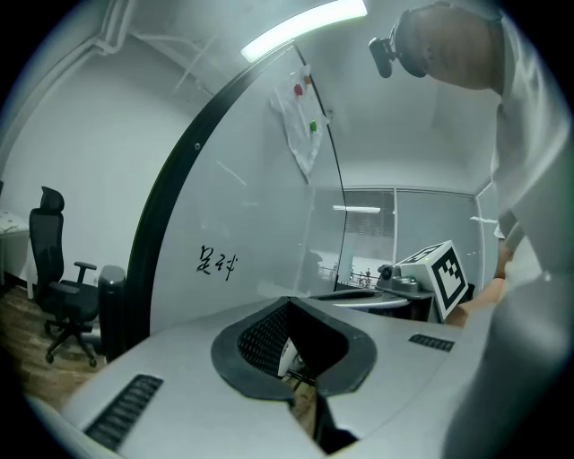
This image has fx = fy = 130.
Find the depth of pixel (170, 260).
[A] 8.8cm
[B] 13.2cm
[A]

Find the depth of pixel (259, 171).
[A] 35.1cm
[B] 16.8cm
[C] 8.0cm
[B]

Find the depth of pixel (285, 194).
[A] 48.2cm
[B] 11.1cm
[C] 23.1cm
[C]

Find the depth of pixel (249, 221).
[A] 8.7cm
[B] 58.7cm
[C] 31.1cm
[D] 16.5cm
[D]

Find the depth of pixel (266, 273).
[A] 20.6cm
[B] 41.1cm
[A]

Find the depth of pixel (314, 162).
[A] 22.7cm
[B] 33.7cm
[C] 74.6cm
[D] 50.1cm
[B]

